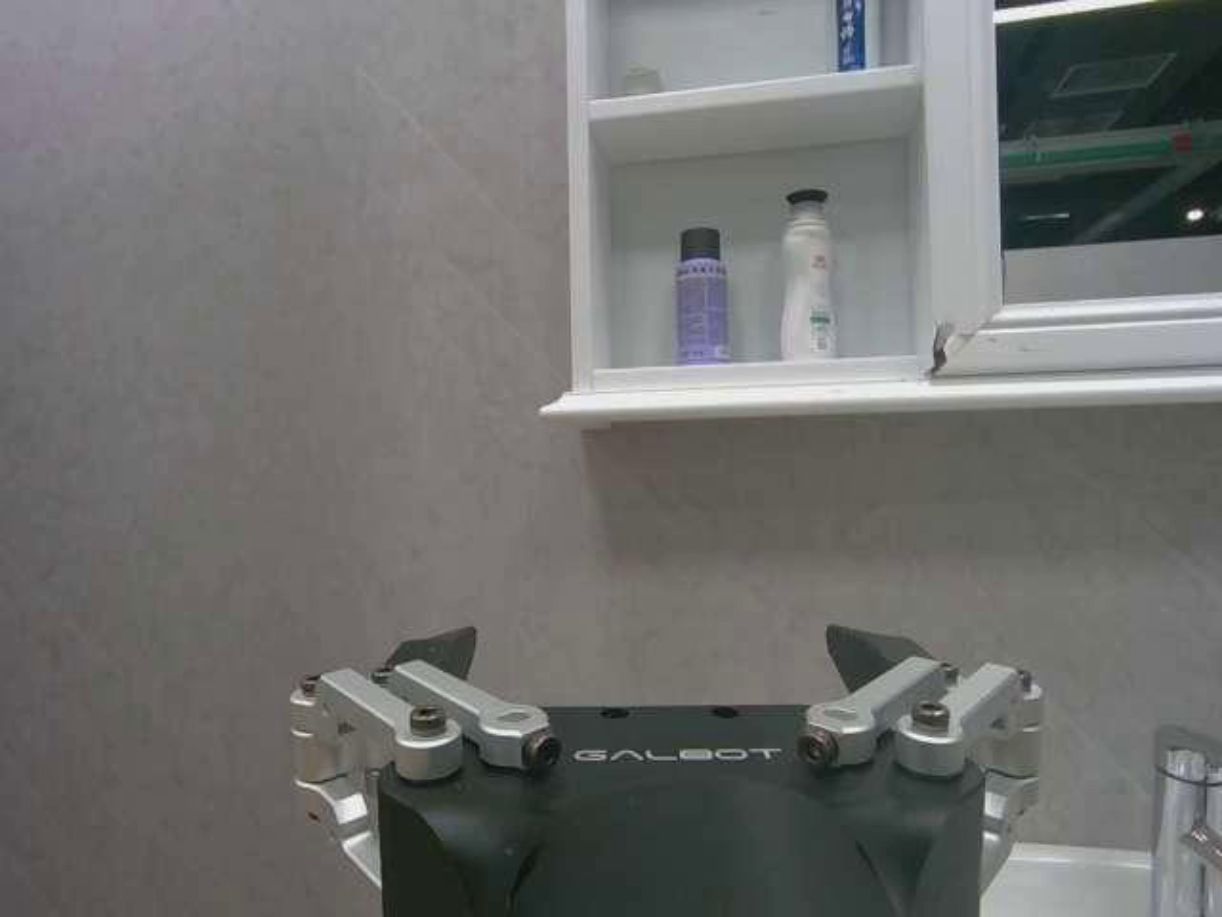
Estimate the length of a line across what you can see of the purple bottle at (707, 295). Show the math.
Real size ≈ 4.5 cm
Endpoints: (674, 297), (728, 295)
Apparent size = √((728 - 674)² + (297 - 295)²) = 54 px
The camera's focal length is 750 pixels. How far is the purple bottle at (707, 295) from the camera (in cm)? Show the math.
Depth = focal length × real size / apparent size = 750 × 4.5 / 54 = 62.5 cm
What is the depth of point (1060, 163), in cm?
55.3
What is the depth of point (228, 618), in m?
0.792
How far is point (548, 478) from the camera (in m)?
0.717
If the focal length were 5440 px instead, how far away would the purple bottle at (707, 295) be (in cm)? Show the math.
Depth = focal length × real size / apparent size = 5440 × 4.5 / 54 = 453.3 cm
